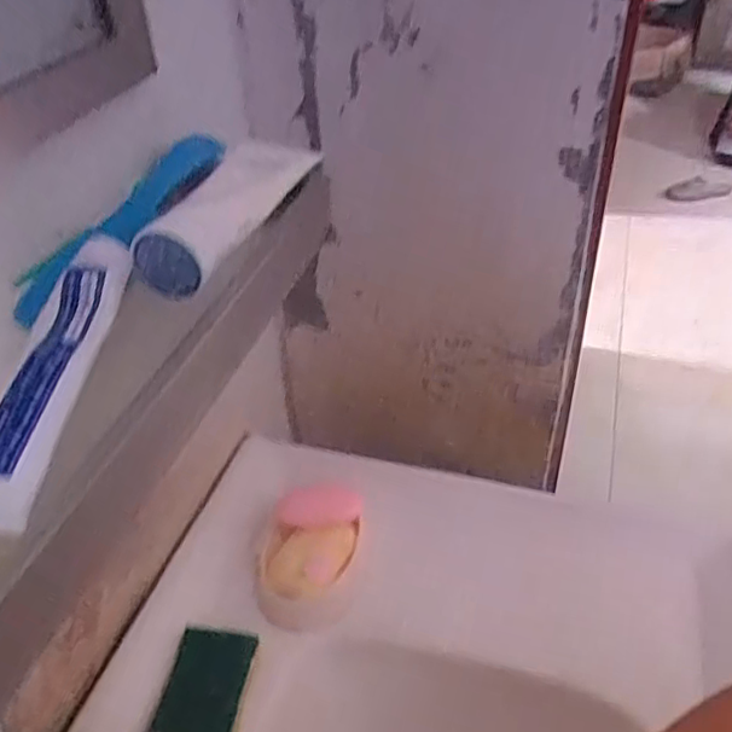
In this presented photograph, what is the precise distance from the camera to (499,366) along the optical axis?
2.289 ft

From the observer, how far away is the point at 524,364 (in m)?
0.687

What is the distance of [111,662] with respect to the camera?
54.8 centimetres

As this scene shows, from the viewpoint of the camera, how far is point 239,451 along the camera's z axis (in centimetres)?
71.0

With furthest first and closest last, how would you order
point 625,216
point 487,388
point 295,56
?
point 625,216 → point 487,388 → point 295,56

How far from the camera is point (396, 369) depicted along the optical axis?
2.434 ft

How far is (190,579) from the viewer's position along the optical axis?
597 millimetres

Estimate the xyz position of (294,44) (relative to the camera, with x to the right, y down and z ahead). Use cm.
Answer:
(-5.5, -24.6, 55.1)

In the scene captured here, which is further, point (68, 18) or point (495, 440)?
point (495, 440)

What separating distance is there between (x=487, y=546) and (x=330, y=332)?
26.1 cm

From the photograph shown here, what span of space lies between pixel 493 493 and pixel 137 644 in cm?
33.1

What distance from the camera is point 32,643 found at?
0.478 metres

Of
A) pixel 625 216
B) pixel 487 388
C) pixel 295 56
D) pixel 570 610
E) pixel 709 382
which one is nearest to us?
pixel 295 56

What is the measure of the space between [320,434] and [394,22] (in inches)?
17.53

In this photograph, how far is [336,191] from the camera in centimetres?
62.4

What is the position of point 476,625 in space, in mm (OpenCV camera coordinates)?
(94, 221, 616)

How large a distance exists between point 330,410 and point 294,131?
31.6 centimetres

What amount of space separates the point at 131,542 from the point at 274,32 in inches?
16.08

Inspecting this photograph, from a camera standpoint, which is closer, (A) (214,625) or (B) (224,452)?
(A) (214,625)

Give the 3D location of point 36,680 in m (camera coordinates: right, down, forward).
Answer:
(-0.219, 0.209, 0.480)

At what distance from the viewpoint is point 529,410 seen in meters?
0.726

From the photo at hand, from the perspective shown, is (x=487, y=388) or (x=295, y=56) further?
(x=487, y=388)

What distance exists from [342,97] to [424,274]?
17.1 cm
